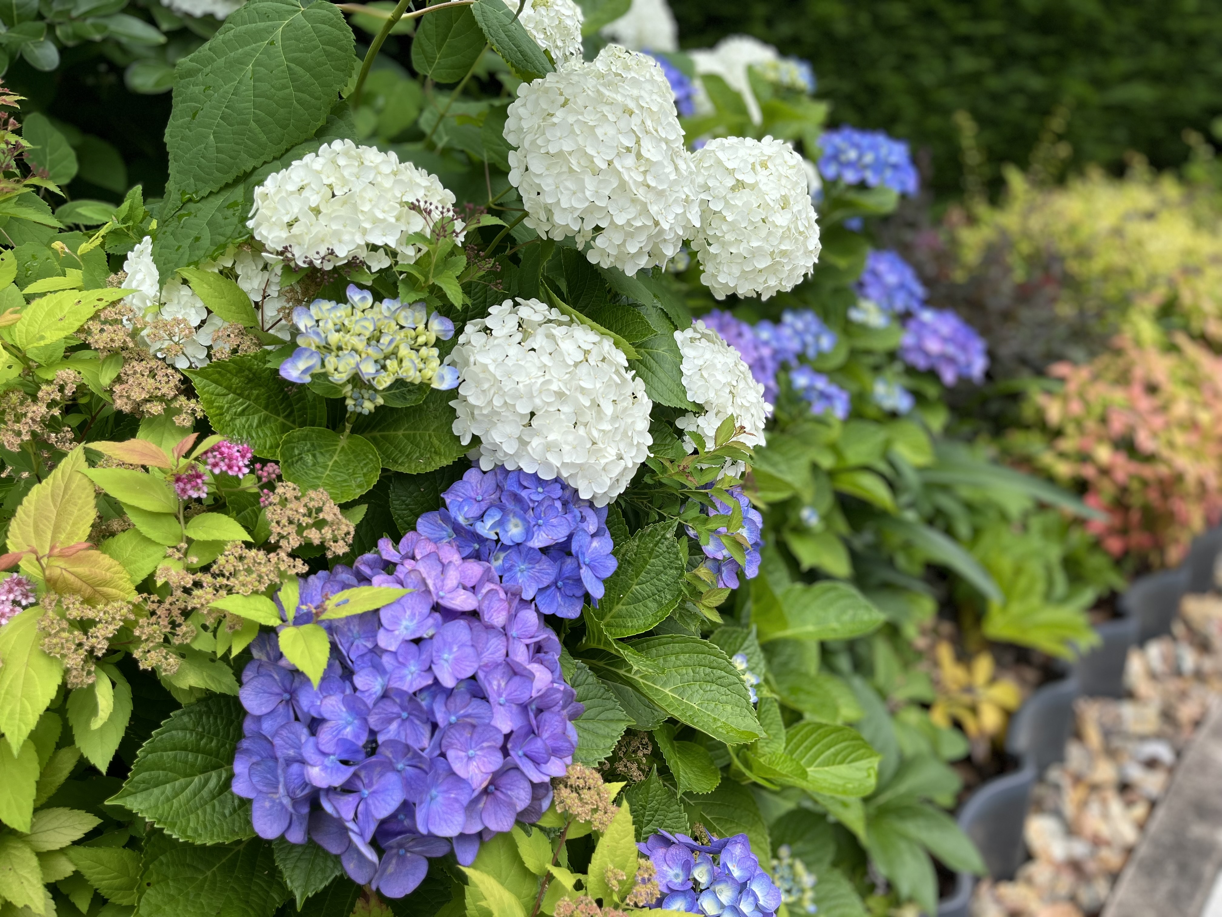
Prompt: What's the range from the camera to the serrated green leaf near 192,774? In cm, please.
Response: From where the picture was taken, the serrated green leaf near 192,774 is about 74.7 cm away.

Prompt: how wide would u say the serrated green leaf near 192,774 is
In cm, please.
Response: To fit around the serrated green leaf near 192,774, the fingers should spread 8.1 cm.

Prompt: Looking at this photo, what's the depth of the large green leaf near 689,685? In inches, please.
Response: The distance between the lens and the large green leaf near 689,685 is 32.9 in.

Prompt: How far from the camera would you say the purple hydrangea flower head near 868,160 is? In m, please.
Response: Measured from the camera, the purple hydrangea flower head near 868,160 is 1.439 m away.

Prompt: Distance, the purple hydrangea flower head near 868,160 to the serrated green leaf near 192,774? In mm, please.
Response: The direct distance between the purple hydrangea flower head near 868,160 and the serrated green leaf near 192,774 works out to 1005 mm.

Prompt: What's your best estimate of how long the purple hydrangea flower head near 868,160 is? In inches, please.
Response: A ruler laid along the purple hydrangea flower head near 868,160 would read about 4.6 in.

